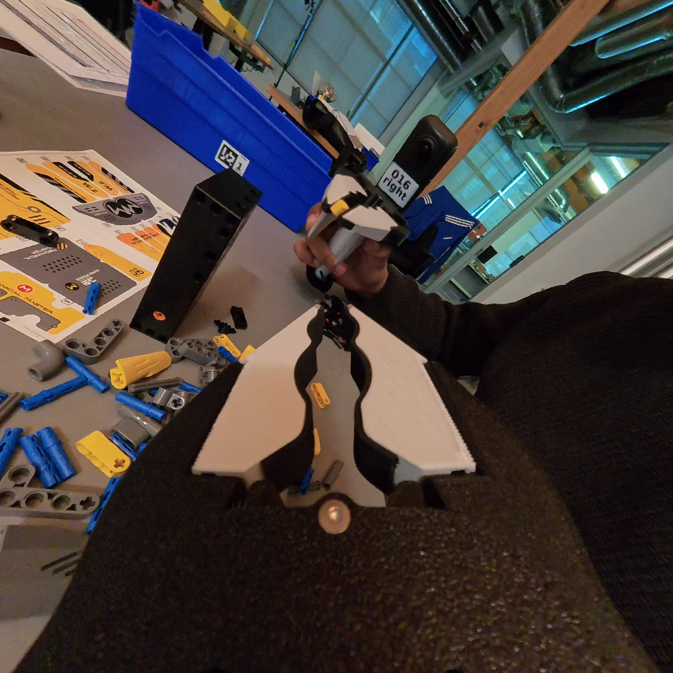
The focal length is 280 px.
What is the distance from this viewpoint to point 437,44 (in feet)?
15.055

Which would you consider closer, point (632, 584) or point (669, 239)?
point (632, 584)

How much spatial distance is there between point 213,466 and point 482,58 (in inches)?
213.06

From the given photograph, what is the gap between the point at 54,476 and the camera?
0.373ft

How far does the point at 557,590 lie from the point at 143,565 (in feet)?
0.220

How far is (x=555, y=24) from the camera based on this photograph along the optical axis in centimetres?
198.9

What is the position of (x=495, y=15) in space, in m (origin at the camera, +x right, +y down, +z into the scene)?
(2.021, -4.066, 3.582)

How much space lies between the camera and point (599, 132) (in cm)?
304.5

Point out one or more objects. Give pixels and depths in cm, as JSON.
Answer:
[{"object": "grey table", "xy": [277, 255], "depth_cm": 37.9}, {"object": "sticker sheet", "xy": [77, 261], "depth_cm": 18.4}, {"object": "blue bin", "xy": [218, 109], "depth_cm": 36.0}]

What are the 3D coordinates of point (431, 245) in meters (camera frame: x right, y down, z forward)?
(0.790, -0.752, 2.343)

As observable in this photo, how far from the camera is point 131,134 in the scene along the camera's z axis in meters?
0.330

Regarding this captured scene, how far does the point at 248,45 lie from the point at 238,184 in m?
4.584

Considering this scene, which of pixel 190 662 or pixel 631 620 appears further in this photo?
pixel 631 620

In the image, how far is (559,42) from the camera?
2.019 meters

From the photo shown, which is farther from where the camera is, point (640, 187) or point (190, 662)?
point (640, 187)

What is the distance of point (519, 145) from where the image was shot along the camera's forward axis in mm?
4713

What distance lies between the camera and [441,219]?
228.8 centimetres

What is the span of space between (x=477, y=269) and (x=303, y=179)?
524.6 cm
